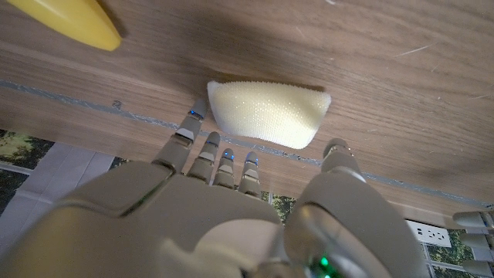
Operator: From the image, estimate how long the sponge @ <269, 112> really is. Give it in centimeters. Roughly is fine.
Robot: 10 centimeters
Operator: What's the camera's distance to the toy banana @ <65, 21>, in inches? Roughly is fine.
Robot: 4 inches
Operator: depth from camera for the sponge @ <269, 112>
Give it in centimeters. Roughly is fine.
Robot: 16 centimeters
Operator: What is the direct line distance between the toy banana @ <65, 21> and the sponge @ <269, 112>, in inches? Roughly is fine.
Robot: 6 inches
